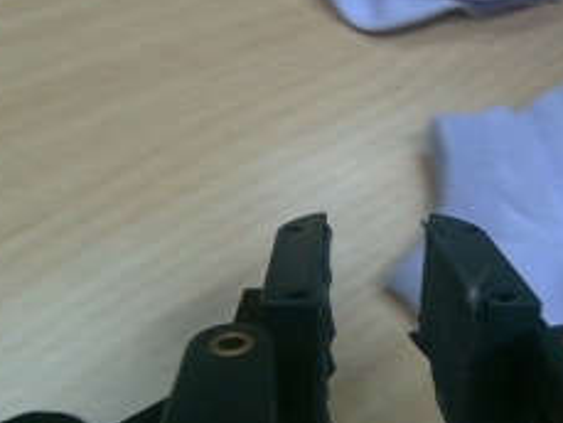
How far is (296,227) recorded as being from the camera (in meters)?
0.10

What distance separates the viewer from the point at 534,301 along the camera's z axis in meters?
0.07

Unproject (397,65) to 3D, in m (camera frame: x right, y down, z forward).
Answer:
(0.041, -0.051, 0.188)

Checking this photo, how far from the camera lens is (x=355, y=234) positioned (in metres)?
0.15

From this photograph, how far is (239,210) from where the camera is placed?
0.15 m

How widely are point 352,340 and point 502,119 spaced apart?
8.4 centimetres

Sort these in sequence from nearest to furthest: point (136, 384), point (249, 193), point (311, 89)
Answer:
1. point (136, 384)
2. point (249, 193)
3. point (311, 89)

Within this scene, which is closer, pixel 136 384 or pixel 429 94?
pixel 136 384

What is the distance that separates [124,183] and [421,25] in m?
0.12

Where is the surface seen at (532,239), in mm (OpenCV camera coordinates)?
(71, 8, 145)

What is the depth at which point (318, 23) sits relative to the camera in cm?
19.8

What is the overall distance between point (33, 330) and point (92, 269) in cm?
2.0

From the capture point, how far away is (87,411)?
0.12m

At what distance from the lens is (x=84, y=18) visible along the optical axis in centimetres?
19.2

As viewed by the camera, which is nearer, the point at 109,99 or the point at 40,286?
the point at 40,286

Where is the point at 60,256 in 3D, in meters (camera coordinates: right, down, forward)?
(-0.057, 0.012, 0.142)

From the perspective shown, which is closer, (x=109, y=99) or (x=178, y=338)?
(x=178, y=338)

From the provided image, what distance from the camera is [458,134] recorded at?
0.512 feet

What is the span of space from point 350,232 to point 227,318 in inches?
1.66

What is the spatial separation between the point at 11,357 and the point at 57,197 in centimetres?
4.5

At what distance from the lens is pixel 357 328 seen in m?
0.13

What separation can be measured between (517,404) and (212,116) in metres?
0.13

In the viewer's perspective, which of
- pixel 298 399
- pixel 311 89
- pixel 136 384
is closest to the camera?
pixel 298 399
